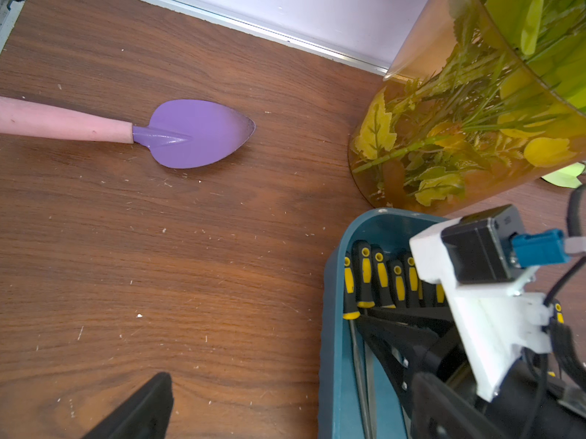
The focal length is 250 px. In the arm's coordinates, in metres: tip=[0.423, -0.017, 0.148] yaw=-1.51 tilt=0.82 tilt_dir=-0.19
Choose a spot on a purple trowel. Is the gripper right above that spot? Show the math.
Purple trowel: pixel (195, 131)
Spot straight below the gripper: (251, 347)
Gap right in the picture: about -0.067 m
Gap up in the picture: about 0.193 m
Picture right, in the arm's axes = (cos(yaw), sin(yaw)) = (cos(-1.51), sin(-1.51)) = (0.061, -0.998)
Picture up, in the arm's axes = (-sin(yaw), cos(yaw)) = (0.998, 0.061)
Move = gap right * picture right + gap up * picture up = -0.067 * (0.061, -0.998) + 0.193 * (0.998, 0.061) = (0.189, 0.079) m
Target = tip + move = (0.423, -0.017) + (0.189, 0.079) = (0.612, 0.062) m
Length of the move = sqrt(0.189^2 + 0.079^2) = 0.205 m
Lined up (within 0.02 m)? 0.205 >= 0.02, so no
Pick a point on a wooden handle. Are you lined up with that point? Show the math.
Wooden handle: pixel (26, 113)
Spot straight below the gripper: (251, 347)
Gap right in the picture: about -0.190 m
Gap up in the picture: about 0.170 m
Picture right, in the arm's axes = (cos(yaw), sin(yaw)) = (cos(-1.51), sin(-1.51)) = (0.061, -0.998)
Picture up, in the arm's axes = (-sin(yaw), cos(yaw)) = (0.998, 0.061)
Move = gap right * picture right + gap up * picture up = -0.190 * (0.061, -0.998) + 0.170 * (0.998, 0.061) = (0.158, 0.200) m
Target = tip + move = (0.423, -0.017) + (0.158, 0.200) = (0.581, 0.183) m
Length of the move = sqrt(0.158^2 + 0.200^2) = 0.255 m
Lined up (within 0.02 m)? 0.255 >= 0.02, so no
